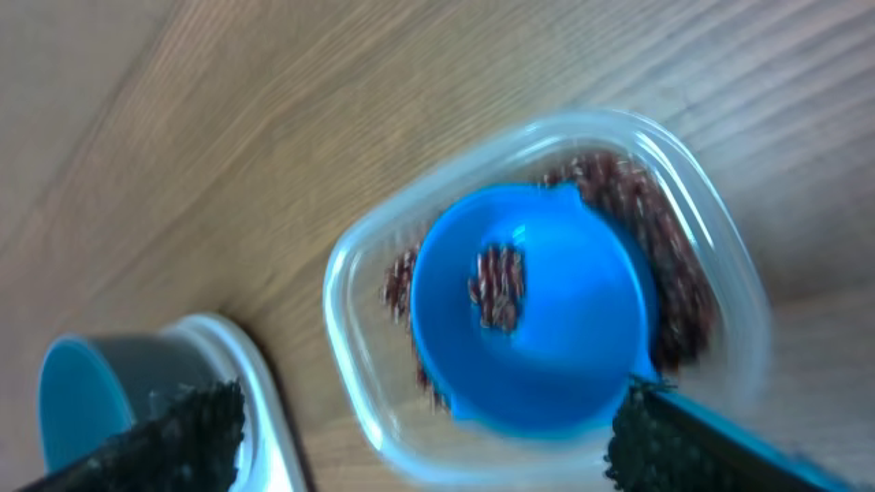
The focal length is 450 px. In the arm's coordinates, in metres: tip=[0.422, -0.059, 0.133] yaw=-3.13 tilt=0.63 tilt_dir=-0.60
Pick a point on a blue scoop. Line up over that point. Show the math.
Blue scoop: pixel (533, 381)
Where the gripper would land: (563, 309)
Error right in the image ~ -0.008 m
Error up in the image ~ -0.029 m
Image right, in the arm's axes = (cos(yaw), sin(yaw)) = (cos(-3.13), sin(-3.13)) = (-1.000, -0.012)
Image up, in the arm's axes = (-sin(yaw), cos(yaw)) = (0.012, -1.000)
Move = error right * image right + error up * image up = -0.008 * (-1.000, -0.012) + (-0.029) * (0.012, -1.000) = (0.008, 0.029) m
Target = tip + move = (0.422, -0.059) + (0.008, 0.029) = (0.430, -0.030) m
Distance to move = sqrt(0.008**2 + 0.029**2) = 0.030 m
Lined up before moving (within 0.02 m)? 0.030 >= 0.02, so no
